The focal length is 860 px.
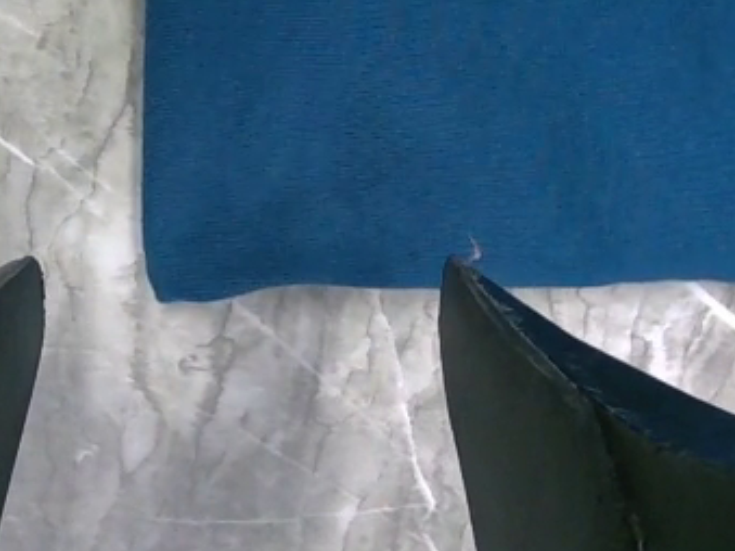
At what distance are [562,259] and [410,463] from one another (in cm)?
6.2

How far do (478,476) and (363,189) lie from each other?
7.8 centimetres

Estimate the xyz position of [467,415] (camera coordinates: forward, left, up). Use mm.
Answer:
(135, -15, -21)

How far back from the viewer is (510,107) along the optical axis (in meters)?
0.192

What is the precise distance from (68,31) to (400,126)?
0.073 meters

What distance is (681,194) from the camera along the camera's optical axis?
209 millimetres

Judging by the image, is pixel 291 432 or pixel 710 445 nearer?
pixel 710 445

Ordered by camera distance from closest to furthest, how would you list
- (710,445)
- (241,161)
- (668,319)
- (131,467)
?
(710,445) < (241,161) < (131,467) < (668,319)

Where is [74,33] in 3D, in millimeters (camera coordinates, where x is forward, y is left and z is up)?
(164, 60, 49)

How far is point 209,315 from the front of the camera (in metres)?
0.193

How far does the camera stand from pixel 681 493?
6.7cm

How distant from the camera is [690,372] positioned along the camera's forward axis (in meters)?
0.229

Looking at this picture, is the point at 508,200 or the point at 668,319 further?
the point at 668,319

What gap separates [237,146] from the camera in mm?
179

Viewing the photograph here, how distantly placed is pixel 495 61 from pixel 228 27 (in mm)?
59

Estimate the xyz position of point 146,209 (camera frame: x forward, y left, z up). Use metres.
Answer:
(0.178, 0.047, 0.014)

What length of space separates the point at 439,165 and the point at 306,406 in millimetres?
65

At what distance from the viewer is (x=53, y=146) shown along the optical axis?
171 mm

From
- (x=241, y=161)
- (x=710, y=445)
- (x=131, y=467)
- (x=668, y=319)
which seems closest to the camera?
(x=710, y=445)

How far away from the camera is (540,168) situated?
0.199m

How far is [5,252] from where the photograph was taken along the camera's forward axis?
6.95 inches

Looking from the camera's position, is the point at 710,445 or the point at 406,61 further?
the point at 406,61

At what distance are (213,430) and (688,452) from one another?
144 mm
